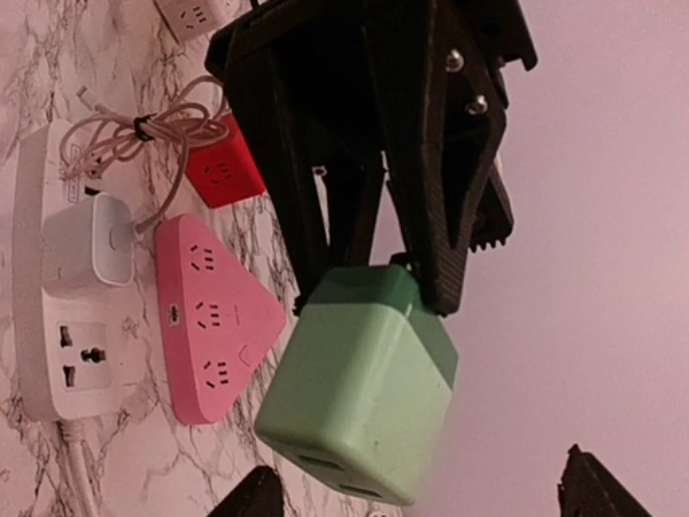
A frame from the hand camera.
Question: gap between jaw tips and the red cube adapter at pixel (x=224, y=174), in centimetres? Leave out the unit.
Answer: 33.6

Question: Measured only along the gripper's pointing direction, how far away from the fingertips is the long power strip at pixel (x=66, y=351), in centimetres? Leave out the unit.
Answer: 7.9

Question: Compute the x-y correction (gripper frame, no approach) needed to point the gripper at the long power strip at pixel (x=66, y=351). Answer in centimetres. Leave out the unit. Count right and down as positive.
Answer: -16.8, 3.2

